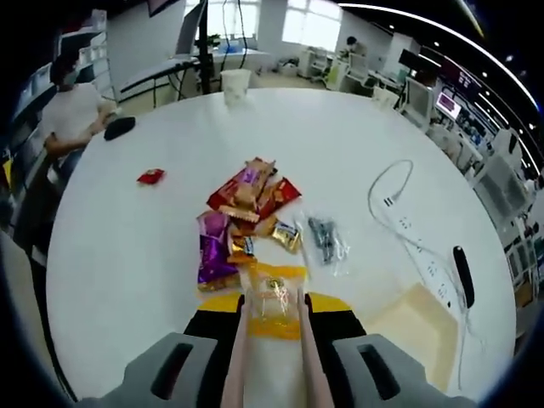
Of the white round table at pixel x=127, y=255 and the cup at pixel x=235, y=85, which one is farther from the camera? Format: JSON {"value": "cup"}
Please compute the straight-line distance between the single packet at pixel x=150, y=176 and the cup at pixel x=235, y=85. Answer in cm. Format: JSON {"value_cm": 28.4}
Which is at less depth: the surface at x=286, y=83 or the single packet at pixel x=150, y=176? Format: JSON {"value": "single packet at pixel x=150, y=176"}
Of the surface at x=414, y=288 and the surface at x=345, y=87, which is a longer way from the camera? Format: JSON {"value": "surface at x=345, y=87"}
Need to know if the surface at x=241, y=261 is further from the camera than the surface at x=208, y=211. Format: JSON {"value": false}
Compute the depth of the surface at x=123, y=229 in camera coordinates. Answer in cm. Format: JSON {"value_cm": 16.7}
